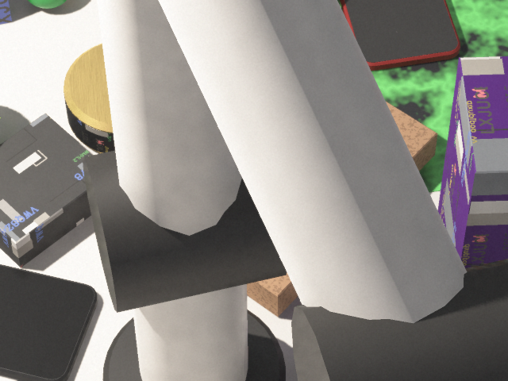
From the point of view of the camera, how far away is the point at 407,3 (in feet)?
4.222

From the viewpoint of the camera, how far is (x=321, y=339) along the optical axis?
67.4 cm

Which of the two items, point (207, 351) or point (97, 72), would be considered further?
point (97, 72)

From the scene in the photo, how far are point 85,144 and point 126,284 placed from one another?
326 mm

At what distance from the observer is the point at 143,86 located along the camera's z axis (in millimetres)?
814

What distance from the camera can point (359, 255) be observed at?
2.232 ft

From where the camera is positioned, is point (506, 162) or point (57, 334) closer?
point (506, 162)

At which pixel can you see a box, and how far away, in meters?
[478,162], 0.977 meters

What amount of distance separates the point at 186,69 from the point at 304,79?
131 millimetres

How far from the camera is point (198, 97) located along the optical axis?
0.821 m

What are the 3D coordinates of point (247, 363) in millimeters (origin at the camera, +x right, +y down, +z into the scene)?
(-4, 106, 1065)

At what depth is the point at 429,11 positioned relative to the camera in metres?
1.282

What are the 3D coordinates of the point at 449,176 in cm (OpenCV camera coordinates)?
(12.2, -0.9, 108.3)

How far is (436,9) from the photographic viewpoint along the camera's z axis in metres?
1.283

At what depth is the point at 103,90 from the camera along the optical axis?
1205 mm

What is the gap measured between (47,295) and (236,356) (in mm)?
171

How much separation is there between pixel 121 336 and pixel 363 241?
433mm

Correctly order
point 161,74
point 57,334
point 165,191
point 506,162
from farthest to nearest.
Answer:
point 57,334
point 506,162
point 165,191
point 161,74
